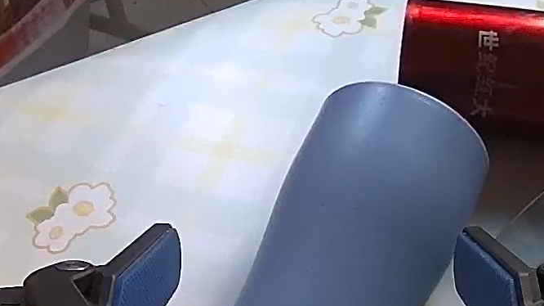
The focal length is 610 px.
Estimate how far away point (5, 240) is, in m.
0.26
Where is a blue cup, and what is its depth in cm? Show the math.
Position in the image: (377, 197)
Edge pixels: (274, 207), (438, 281)
Apparent size = √((438 − 274)² + (281 − 207)²) = 180 px
Physical size ≈ 6.1 cm
Depth = focal length × physical size / apparent size = 610 × 6.1 / 180 = 20.7 cm
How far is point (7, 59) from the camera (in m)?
0.83
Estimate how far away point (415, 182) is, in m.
0.20
